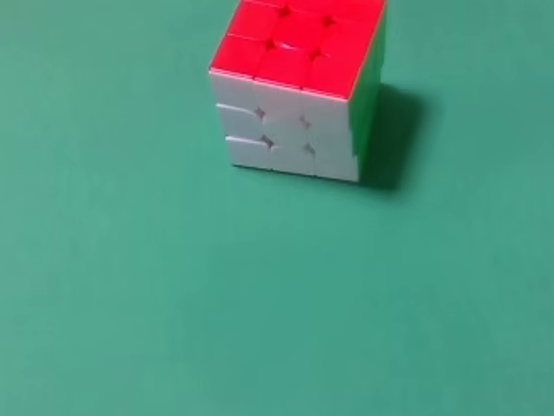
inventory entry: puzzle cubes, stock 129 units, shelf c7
Estimate the distance between the camera and the cube at (298, 73). Answer in millimetres. No need to be exact.
=> 382 mm
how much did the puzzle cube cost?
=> i can't tell the puzzle cube's price from a photo.
For the log: distance between the point at (221, 361) and the cube at (298, 73)? Answer in millimetres. No need to be exact.
=> 111 mm
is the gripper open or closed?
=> can't tell, no gripper in view
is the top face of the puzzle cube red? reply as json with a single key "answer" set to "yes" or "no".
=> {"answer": "yes"}
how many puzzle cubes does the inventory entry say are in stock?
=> the entry lists 129 units in stock.
